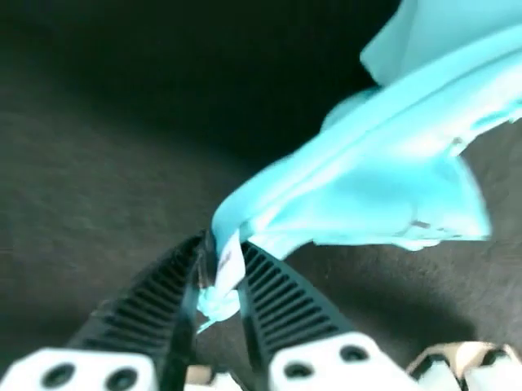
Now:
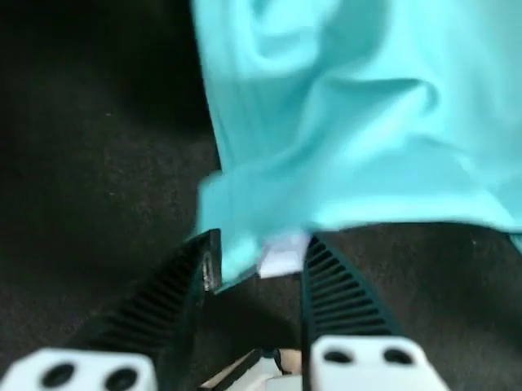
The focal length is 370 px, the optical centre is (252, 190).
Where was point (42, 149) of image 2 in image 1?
[19, 271]
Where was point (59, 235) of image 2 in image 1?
[28, 336]
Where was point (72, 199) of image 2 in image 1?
[39, 308]
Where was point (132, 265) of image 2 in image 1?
hidden
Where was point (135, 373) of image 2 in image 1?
on the gripper
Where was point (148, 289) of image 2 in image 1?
on the gripper
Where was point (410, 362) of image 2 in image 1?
on the gripper
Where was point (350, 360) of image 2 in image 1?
on the gripper
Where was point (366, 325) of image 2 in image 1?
on the gripper
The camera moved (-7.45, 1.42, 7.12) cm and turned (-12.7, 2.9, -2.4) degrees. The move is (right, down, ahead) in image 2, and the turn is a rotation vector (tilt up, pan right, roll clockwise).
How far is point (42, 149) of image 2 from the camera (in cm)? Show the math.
In image 1: (19, 271)
Lens distortion: small
Corrected for the turn = (19, 271) rotated by (12.7, -2.9, 2.4) degrees = (-4, 179)
Parallax in x = -4 - 42 = -46 px
Pixels from centre = -4 - 252 = -256 px
Depth = (focal length * move right - pixels from centre * move ahead) / parallax = (370 * (-7.45) - (-256) * 7.12) / (-46) = (-2756.5 - (-1822.72)) / (-46) = -933.78 / (-46) = 20.3 cm
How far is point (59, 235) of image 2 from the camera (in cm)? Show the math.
In image 1: (28, 336)
Lens distortion: small
Corrected for the turn = (28, 336) rotated by (12.7, -2.9, 2.4) degrees = (11, 241)
Parallax in x = 11 - 59 = -48 px
Pixels from centre = 11 - 252 = -241 px
Depth = (focal length * move right - pixels from centre * move ahead) / parallax = (370 * (-7.45) - (-241) * 7.12) / (-48) = (-2756.5 - (-1715.92)) / (-48) = -1040.58 / (-48) = 21.7 cm
